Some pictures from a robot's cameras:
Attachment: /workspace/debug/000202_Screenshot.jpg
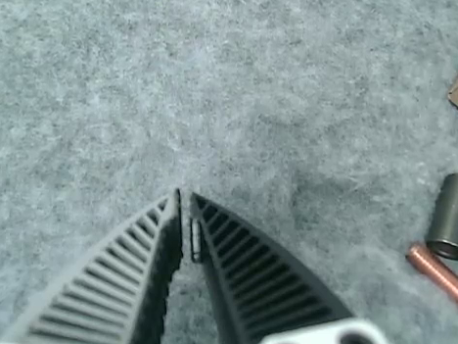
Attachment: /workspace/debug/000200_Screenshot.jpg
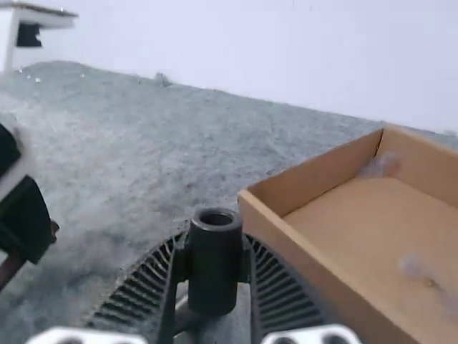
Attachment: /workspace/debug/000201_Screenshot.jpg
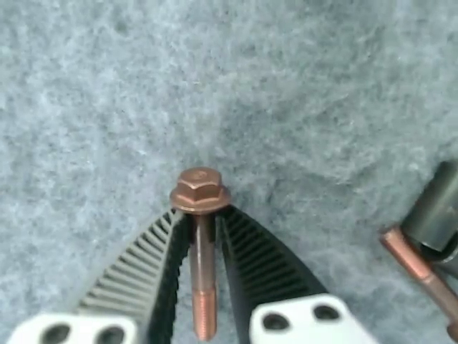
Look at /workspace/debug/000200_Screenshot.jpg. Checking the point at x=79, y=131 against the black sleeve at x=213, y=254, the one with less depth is the black sleeve at x=213, y=254.
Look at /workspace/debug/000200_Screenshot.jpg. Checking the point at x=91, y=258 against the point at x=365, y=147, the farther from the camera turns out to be the point at x=365, y=147.
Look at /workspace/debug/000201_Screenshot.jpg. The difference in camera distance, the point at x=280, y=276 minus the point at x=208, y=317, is -4 centimeters.
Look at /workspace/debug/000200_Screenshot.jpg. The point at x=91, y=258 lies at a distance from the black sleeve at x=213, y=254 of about 13 centimeters.
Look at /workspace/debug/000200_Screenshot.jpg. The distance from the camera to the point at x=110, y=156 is 31 centimeters.
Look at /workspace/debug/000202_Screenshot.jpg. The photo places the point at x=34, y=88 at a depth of 16 centimeters.
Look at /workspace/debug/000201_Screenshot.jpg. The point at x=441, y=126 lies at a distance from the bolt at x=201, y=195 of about 10 centimeters.
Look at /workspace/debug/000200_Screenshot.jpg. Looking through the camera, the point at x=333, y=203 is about 25 centimeters away.
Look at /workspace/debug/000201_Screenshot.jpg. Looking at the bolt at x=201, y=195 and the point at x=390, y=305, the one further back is the point at x=390, y=305.
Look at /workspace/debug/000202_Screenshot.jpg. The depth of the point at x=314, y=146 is 18 centimeters.
